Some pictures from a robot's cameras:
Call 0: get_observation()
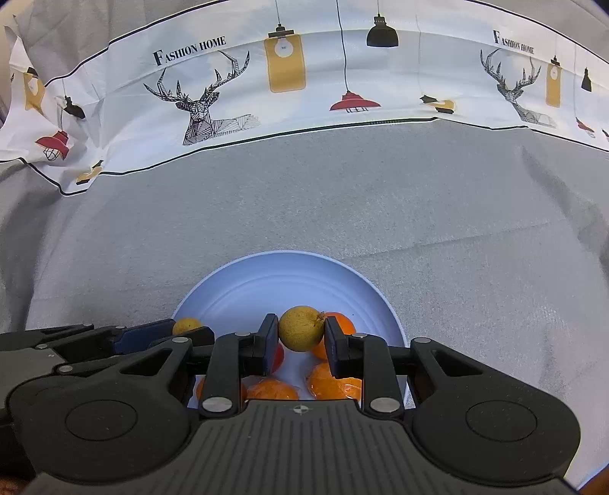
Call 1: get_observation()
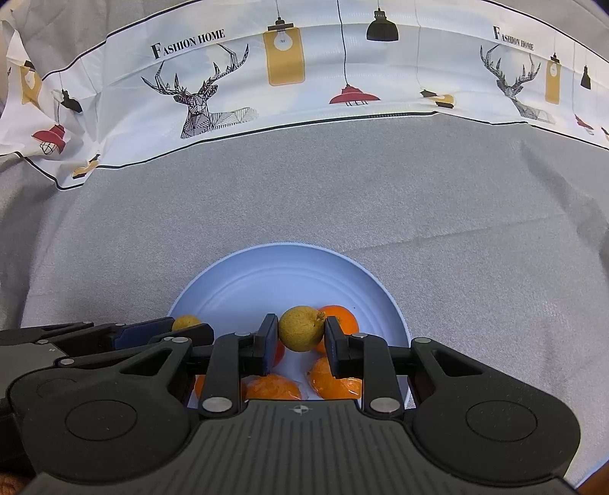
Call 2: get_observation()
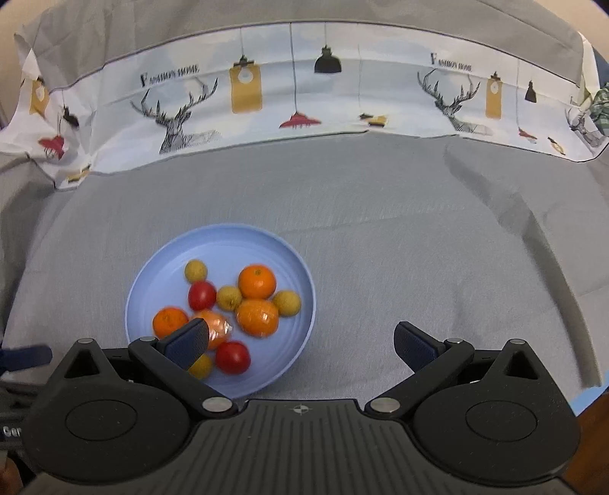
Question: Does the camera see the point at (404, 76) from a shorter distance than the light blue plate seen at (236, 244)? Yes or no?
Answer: no

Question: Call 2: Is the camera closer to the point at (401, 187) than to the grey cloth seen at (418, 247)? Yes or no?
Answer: no

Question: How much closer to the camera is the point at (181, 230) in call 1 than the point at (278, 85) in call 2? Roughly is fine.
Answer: 0.21 metres

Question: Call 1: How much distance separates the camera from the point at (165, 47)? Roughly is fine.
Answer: ~0.34 metres

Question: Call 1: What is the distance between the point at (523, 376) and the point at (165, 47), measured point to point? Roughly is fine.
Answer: ~0.64 metres

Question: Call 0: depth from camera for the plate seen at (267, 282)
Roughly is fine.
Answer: ~0.25 metres

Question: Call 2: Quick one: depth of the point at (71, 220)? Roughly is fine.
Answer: ~0.36 metres

